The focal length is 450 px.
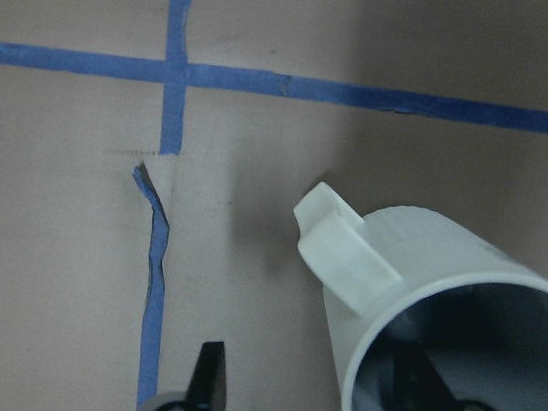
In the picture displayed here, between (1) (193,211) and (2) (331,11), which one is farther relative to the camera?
(1) (193,211)

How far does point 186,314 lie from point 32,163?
0.343 feet

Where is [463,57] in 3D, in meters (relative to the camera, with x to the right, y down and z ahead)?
(0.085, -0.066, 0.202)

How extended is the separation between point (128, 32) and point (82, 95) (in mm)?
36

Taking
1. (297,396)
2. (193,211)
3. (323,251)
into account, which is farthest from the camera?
(297,396)

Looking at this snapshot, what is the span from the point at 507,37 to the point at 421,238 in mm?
105

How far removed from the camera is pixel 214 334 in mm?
234

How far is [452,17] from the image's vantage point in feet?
0.651

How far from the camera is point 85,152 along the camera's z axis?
0.700 ft

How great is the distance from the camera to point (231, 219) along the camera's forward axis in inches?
8.67

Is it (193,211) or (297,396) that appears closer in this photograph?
(193,211)

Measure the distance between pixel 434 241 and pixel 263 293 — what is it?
97 mm

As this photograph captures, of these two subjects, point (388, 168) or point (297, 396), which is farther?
point (297, 396)

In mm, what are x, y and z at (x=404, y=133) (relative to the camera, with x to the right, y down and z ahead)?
(60, -33, 210)

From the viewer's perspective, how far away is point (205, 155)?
0.700 feet

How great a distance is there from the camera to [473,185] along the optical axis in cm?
21.5

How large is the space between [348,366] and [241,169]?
112mm

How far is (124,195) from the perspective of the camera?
0.218 metres

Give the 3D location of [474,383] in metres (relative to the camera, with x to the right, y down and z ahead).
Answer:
(0.082, 0.073, 0.186)

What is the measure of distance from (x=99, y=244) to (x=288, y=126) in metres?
0.109

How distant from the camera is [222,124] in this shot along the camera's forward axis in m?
0.210

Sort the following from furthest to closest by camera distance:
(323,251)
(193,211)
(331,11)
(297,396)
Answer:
1. (297,396)
2. (193,211)
3. (331,11)
4. (323,251)

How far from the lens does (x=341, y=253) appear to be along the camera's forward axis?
13.9cm
